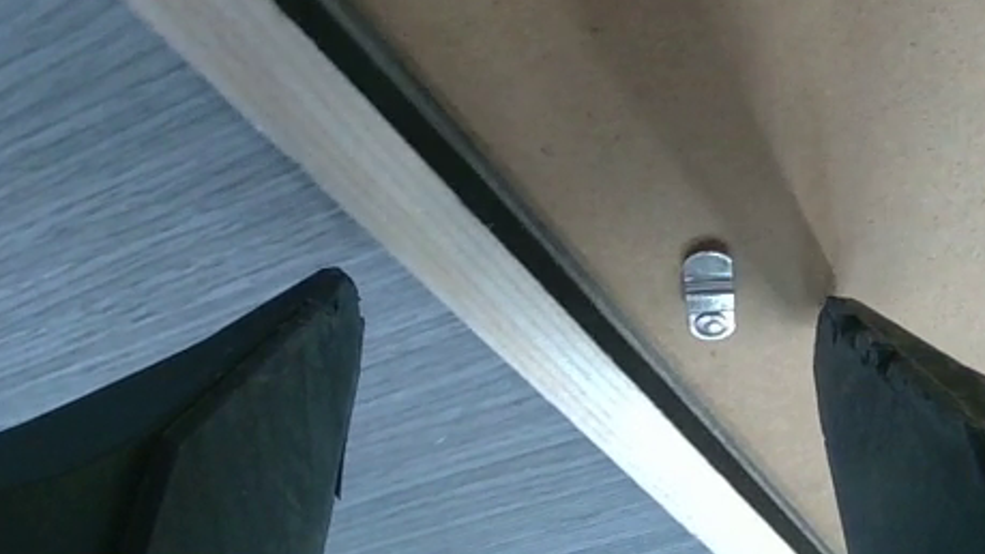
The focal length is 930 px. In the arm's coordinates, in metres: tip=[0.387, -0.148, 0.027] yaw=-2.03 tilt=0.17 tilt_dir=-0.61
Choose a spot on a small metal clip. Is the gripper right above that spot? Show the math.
Small metal clip: at (707, 271)
Where the gripper would land: (589, 306)
Gap right in the image ≈ 0.020 m
Gap up in the image ≈ 0.003 m
Image right, in the arm's axes = (cos(yaw), sin(yaw)) = (cos(-2.03), sin(-2.03)) = (-0.443, -0.896)
Image up, in the arm's axes = (-sin(yaw), cos(yaw)) = (0.896, -0.443)
Move = gap right × image right + gap up × image up = 0.020 × (-0.443, -0.896) + 0.003 × (0.896, -0.443) = (-0.006, -0.019) m
Target = tip + move = (0.387, -0.148) + (-0.006, -0.019) = (0.381, -0.167) m
Length of the move = √((-0.006)² + (-0.019)²) = 0.01992 m
Lined up (within 0.02 m)? 0.01992 < 0.02, so yes
